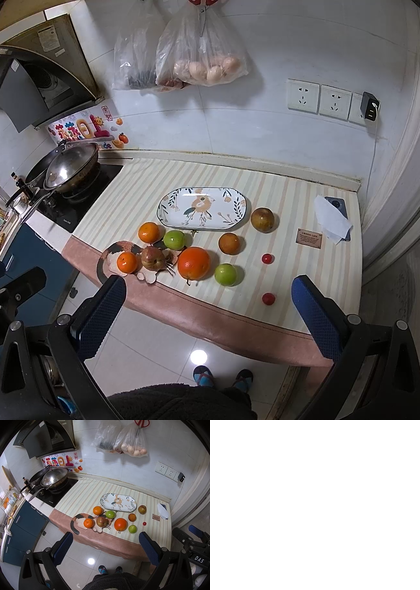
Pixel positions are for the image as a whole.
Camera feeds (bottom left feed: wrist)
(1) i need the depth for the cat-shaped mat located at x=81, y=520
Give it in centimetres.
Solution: Approximately 53.2 cm.
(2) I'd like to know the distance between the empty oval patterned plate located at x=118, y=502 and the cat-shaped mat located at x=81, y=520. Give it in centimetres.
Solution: Looks like 31.0 cm.
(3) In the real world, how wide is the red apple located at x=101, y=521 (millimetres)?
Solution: Somewhere near 71 mm.
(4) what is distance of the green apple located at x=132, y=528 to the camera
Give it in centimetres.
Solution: It's 44.8 cm away.
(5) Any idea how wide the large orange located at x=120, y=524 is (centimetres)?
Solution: About 7.8 cm across.
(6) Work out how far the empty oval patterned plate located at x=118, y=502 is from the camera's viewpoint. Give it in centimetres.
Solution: Approximately 61.7 cm.
